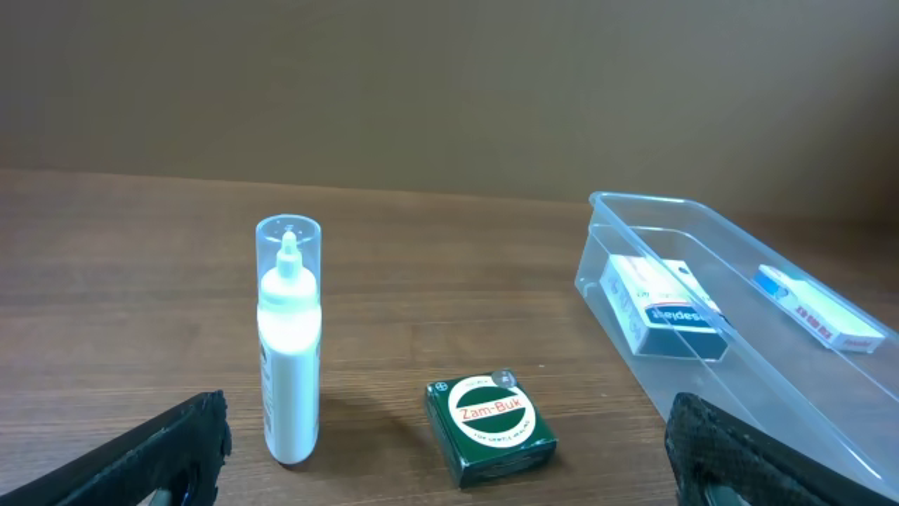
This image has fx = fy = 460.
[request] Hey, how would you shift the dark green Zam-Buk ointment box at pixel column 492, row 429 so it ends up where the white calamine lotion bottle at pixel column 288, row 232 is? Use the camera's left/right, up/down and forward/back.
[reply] Left by 9.8cm / up by 11.5cm / back by 6.7cm.
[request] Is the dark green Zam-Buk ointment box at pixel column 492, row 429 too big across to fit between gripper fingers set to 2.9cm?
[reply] Yes.
